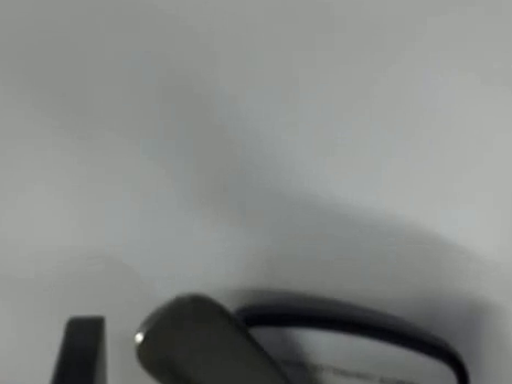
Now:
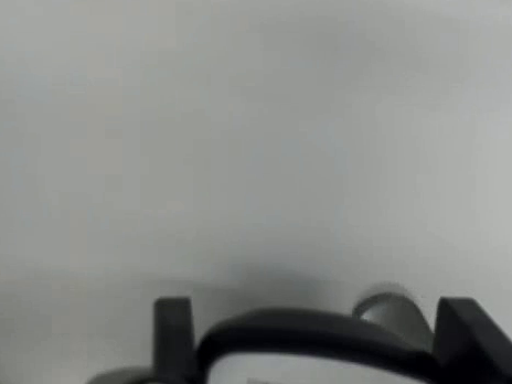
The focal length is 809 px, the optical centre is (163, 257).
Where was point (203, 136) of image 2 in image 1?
[194, 37]
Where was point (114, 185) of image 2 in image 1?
[66, 77]
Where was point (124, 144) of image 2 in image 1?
[90, 24]
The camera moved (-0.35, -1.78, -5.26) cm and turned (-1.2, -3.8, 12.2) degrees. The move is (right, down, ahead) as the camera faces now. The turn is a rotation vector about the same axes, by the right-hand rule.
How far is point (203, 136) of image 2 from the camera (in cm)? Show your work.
In image 1: (194, 37)
Lens distortion: small
Without the rotation = (194, 37) rotated by (1.2, 3.8, -12.2) degrees = (198, 11)
Shift in y = 11 − 136 = -125 px
Pixels from centre = 11 − 257 = -246 px
Depth = (focal length × move down − pixels from centre × move ahead) / shift = (809 × (-1.78) − (-246) × (-5.26)) / (-125) = (-1440.02 − 1293.96) / (-125) = -2733.98 / (-125) = 21.9 cm
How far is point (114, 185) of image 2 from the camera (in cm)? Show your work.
In image 1: (66, 77)
Lens distortion: small
Without the rotation = (66, 77) rotated by (1.2, 3.8, -12.2) degrees = (82, 80)
Shift in y = 80 − 185 = -105 px
Pixels from centre = 80 − 257 = -177 px
Depth = (focal length × move down − pixels from centre × move ahead) / shift = (809 × (-1.78) − (-177) × (-5.26)) / (-105) = (-1440.02 − 931.02) / (-105) = -2371.04 / (-105) = 22.6 cm
